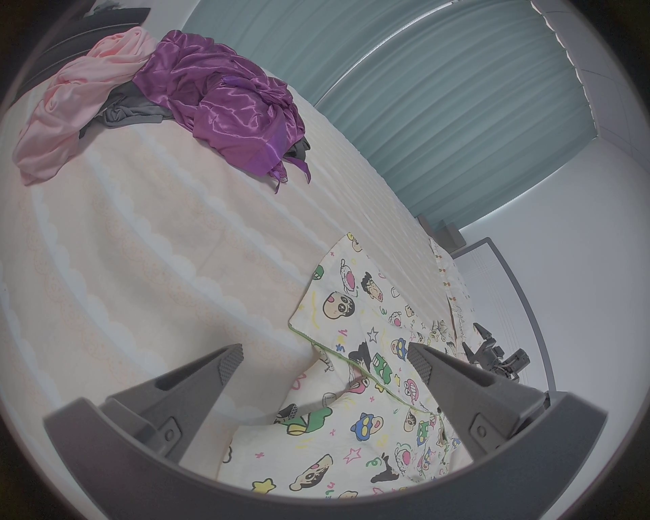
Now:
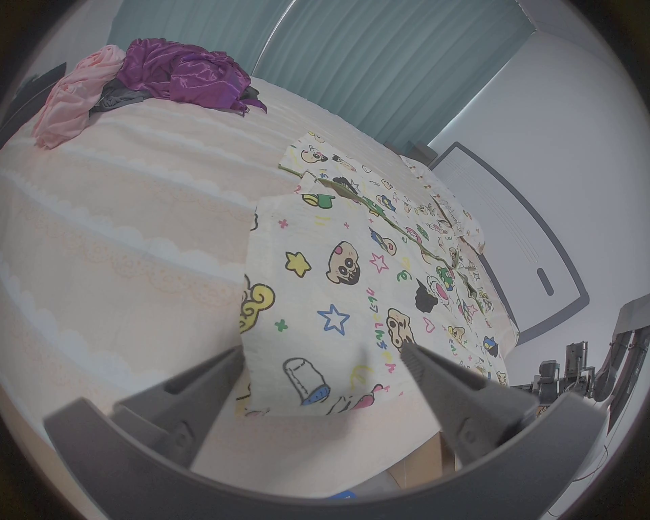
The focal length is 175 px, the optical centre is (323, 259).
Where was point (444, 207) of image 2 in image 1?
[456, 314]
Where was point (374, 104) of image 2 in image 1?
[422, 176]
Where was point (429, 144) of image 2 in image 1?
[460, 230]
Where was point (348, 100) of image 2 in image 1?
[398, 164]
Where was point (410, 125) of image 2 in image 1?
[449, 205]
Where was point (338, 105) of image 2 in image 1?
[388, 165]
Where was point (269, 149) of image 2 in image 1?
[287, 280]
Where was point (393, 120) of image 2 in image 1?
[434, 196]
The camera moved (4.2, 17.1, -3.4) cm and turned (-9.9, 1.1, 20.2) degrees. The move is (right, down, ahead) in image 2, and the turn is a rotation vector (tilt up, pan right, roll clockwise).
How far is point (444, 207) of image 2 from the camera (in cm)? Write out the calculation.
Match in image 1: (456, 314)
Lens distortion: too large to triangulate
Depth by eye ≈ 74.6 cm
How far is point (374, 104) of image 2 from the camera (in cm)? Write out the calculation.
Match in image 1: (422, 176)
Lens distortion: too large to triangulate
Depth by eye ≈ 112.4 cm
